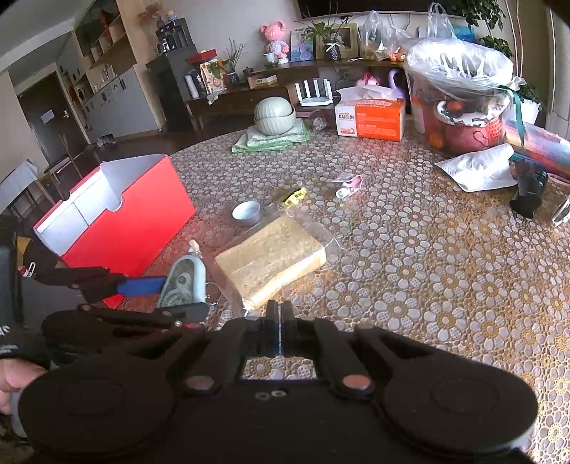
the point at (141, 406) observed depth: 4.3 cm
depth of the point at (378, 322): 21.9 cm
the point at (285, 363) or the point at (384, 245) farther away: the point at (384, 245)
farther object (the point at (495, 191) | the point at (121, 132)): the point at (121, 132)
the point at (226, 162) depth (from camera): 53.2 cm
